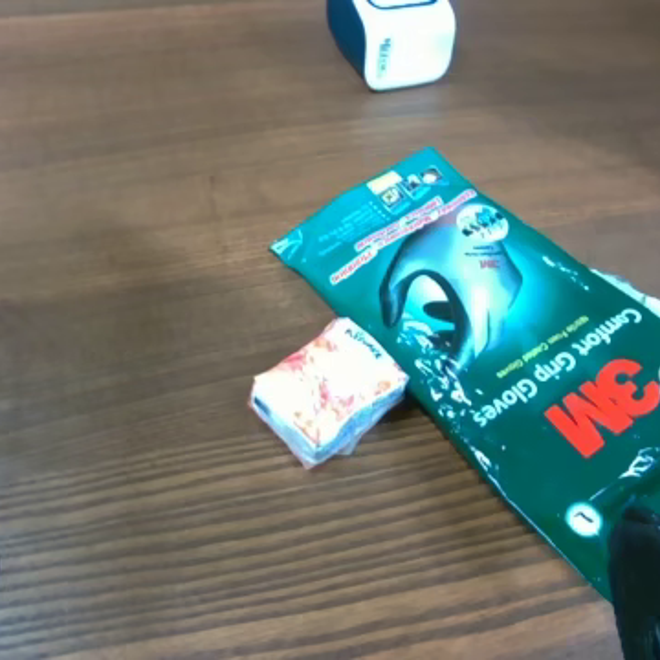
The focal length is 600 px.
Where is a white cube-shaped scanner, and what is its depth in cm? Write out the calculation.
Position in the image: (395, 35)
Endpoints: (338, 45), (453, 45)
Apparent span = 453 - 338 = 115 px
Physical span: about 10.6 cm
Distance = focal length * physical span / apparent span = 600 * 10.6 / 115 = 55.3 cm
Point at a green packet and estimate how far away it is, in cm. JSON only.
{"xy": [602, 418], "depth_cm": 29.2}
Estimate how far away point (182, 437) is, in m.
0.32
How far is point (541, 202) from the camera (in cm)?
46.1
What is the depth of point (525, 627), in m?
0.28
